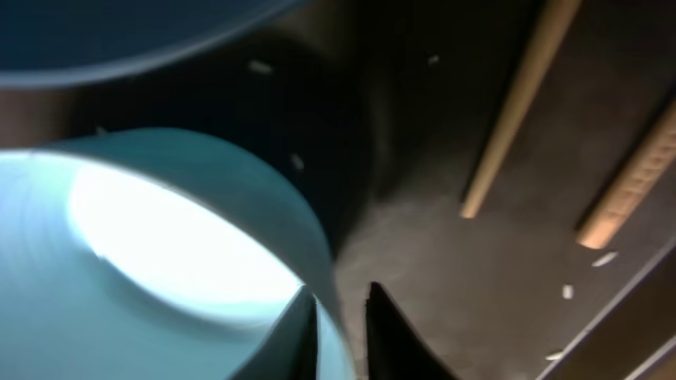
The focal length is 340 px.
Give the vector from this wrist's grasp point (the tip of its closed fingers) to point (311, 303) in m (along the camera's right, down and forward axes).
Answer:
(-0.005, -0.008, -0.015)

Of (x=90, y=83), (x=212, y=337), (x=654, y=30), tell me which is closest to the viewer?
(x=654, y=30)

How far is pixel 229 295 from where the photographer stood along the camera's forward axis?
13.6 centimetres

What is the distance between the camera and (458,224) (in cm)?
11.3

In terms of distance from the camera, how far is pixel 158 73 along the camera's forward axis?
99 mm

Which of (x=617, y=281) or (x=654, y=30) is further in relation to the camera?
(x=617, y=281)

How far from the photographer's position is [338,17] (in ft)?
0.287

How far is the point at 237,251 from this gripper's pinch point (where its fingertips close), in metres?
0.048

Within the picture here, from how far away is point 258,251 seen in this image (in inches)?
4.91

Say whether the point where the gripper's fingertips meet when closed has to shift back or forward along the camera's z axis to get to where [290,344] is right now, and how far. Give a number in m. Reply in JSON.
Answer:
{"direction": "back", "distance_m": 0.032}

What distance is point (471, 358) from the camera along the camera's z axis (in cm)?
14.6

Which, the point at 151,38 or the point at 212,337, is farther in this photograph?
the point at 212,337

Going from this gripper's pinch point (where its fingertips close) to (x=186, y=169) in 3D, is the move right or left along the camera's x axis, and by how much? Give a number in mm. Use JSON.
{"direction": "left", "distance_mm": 35}

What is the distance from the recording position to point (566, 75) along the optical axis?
88 millimetres

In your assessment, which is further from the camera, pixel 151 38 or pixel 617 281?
pixel 617 281

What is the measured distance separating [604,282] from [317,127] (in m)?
0.114

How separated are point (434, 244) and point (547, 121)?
5.1 cm

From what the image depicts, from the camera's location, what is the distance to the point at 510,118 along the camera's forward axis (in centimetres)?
9.4

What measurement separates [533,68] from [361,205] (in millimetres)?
62

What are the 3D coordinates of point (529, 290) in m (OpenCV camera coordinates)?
(0.071, 0.038, 0.124)

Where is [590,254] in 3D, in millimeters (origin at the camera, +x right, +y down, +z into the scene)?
(86, 23, 114)

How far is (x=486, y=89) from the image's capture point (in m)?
0.092

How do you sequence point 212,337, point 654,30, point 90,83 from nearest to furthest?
1. point 654,30
2. point 90,83
3. point 212,337

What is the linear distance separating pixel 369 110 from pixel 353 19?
0.024m

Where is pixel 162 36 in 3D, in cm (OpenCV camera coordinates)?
(-4.8, -4.2, 9.4)

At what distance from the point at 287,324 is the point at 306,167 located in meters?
0.052

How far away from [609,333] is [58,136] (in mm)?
210
